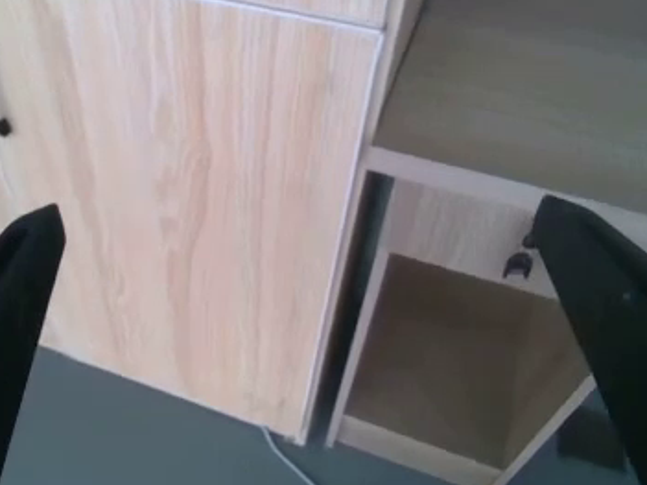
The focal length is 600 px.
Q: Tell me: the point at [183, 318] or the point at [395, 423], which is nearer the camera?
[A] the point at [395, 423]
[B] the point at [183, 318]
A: [B] the point at [183, 318]
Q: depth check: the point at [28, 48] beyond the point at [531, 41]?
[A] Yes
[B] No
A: [B] No
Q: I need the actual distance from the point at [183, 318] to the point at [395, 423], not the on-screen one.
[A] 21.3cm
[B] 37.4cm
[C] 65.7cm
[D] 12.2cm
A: [B] 37.4cm
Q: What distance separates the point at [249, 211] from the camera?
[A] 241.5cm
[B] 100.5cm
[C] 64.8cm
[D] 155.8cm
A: [C] 64.8cm
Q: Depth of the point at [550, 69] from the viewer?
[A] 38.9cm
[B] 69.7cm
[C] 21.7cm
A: [B] 69.7cm
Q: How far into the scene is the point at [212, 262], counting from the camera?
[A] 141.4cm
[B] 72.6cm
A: [B] 72.6cm
